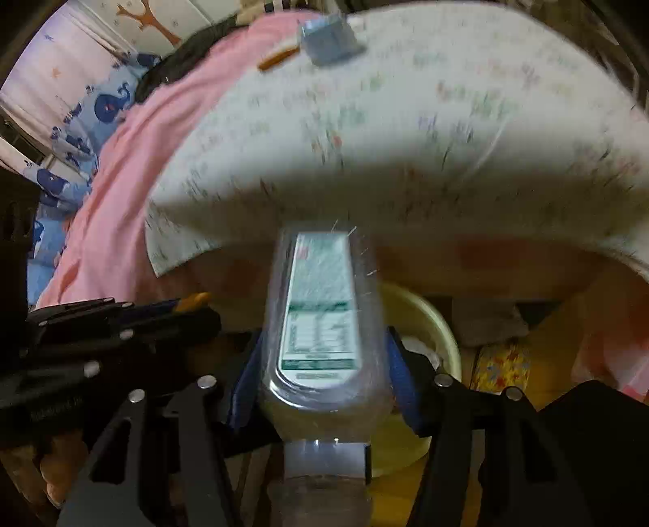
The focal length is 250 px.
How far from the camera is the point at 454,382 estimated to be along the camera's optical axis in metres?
0.072

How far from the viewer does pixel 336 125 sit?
121 mm

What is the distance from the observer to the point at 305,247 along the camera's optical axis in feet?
0.404

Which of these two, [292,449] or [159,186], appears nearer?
[292,449]

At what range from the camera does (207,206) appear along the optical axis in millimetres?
163

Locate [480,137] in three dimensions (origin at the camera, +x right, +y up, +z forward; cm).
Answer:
(6.8, 5.9, 8.1)

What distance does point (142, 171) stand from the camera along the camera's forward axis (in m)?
0.242

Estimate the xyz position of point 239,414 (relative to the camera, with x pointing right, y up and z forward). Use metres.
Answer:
(-0.028, -0.046, 0.069)

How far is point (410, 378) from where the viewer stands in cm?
7.7

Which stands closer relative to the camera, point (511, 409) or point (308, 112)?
point (511, 409)

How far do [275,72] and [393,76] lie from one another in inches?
7.77

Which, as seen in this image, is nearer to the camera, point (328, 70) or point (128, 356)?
point (128, 356)

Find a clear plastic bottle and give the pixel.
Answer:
(320, 320)

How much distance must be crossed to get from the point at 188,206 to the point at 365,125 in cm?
14.5

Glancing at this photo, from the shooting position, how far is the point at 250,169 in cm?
14.0

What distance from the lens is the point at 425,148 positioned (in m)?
0.093

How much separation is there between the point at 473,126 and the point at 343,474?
0.498 ft

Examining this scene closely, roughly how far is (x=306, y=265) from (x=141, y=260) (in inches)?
9.16
